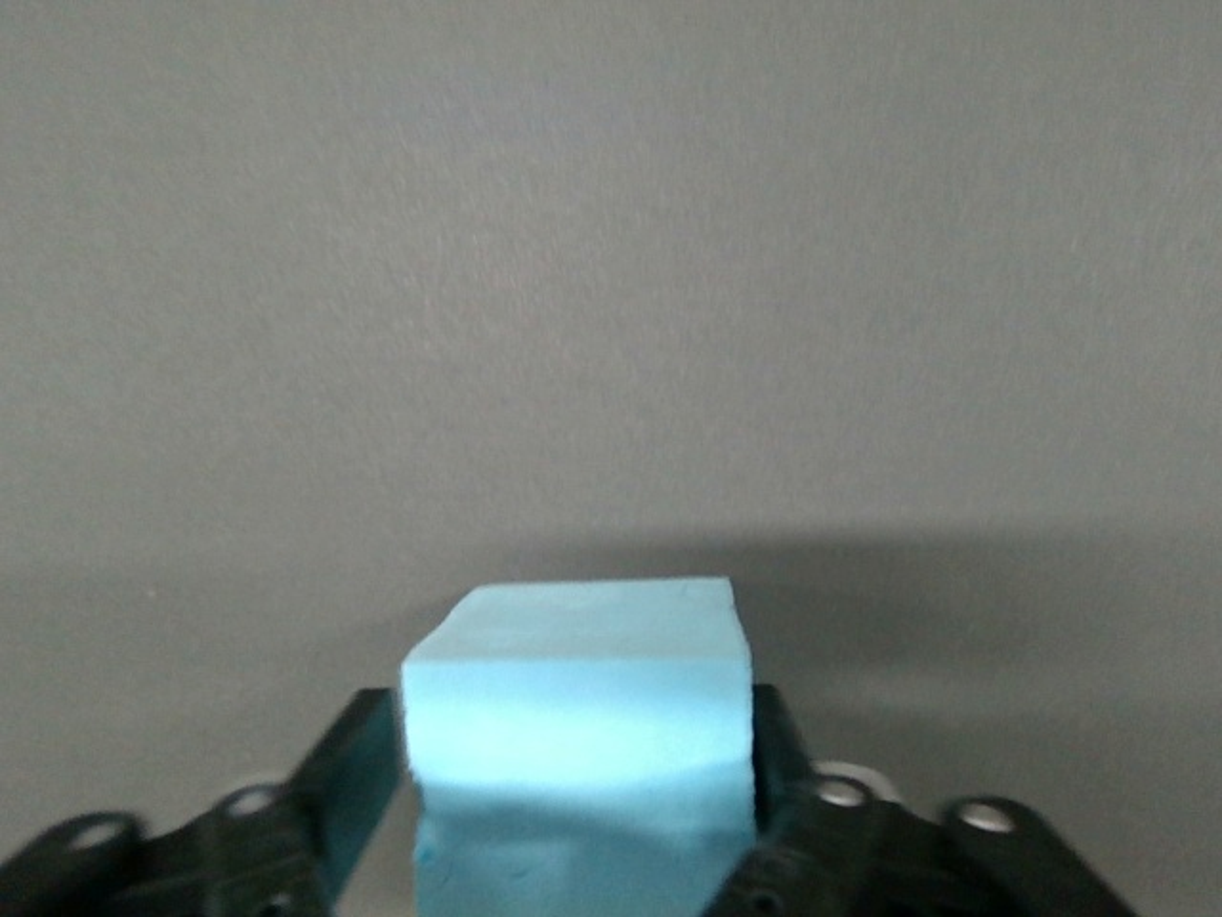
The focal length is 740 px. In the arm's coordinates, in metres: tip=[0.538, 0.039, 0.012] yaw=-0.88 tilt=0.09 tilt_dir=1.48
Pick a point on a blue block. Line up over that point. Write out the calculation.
Blue block: at (573, 717)
Spot straight below the gripper: (570, 746)
Offset right in the image ≈ 0.007 m
Offset up in the image ≈ 0.023 m
Image right, in the arm's axes = (cos(yaw), sin(yaw)) = (cos(-0.88), sin(-0.88)) = (0.637, -0.771)
Image up, in the arm's axes = (-sin(yaw), cos(yaw)) = (0.771, 0.637)
Move = offset right × image right + offset up × image up = 0.007 × (0.637, -0.771) + 0.023 × (0.771, 0.637) = (0.022, 0.009) m
Target = tip + move = (0.538, 0.039) + (0.022, 0.009) = (0.560, 0.048) m
Length of the move = √(0.022² + 0.009²) = 0.024 m
Lined up to begin with (within 0.02 m)? 0.024 ≥ 0.02, so no
